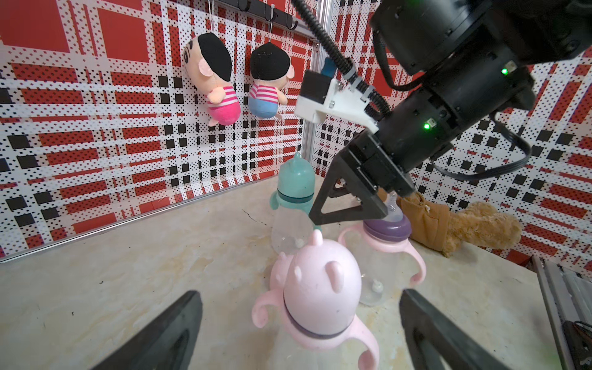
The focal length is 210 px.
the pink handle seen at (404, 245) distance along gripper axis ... 0.166 m
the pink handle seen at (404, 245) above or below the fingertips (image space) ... Above
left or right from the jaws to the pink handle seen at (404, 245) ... Right
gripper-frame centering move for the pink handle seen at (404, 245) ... Right 0.150 m, down 0.122 m
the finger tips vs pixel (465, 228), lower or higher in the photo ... Lower
